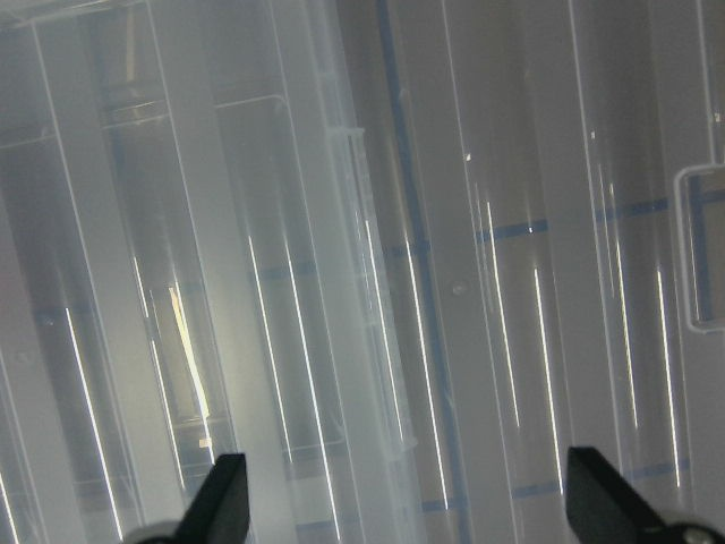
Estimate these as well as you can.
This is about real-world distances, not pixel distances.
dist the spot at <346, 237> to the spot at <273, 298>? They're about 8.2cm apart.
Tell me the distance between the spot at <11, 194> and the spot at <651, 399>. Straight line: 58.7cm.
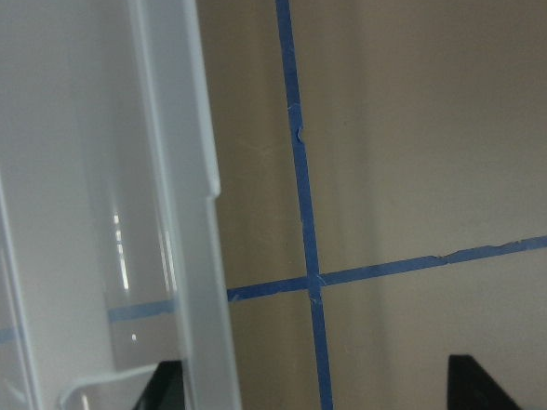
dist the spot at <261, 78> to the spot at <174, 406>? They're about 23.8cm apart.
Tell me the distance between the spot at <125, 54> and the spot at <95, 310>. Straight line: 17.8cm.
